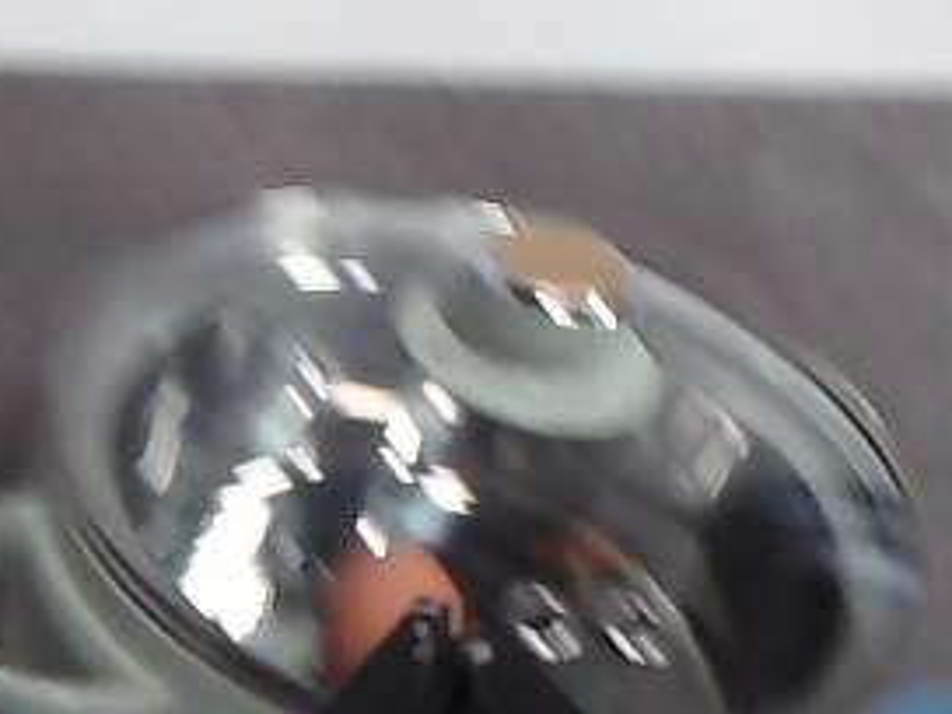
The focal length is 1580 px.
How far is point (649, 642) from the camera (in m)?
0.506
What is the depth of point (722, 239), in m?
0.873
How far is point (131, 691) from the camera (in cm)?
34.2
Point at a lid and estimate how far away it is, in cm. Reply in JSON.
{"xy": [334, 400], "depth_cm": 48.9}
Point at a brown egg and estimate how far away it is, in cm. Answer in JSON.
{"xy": [372, 589], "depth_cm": 45.6}
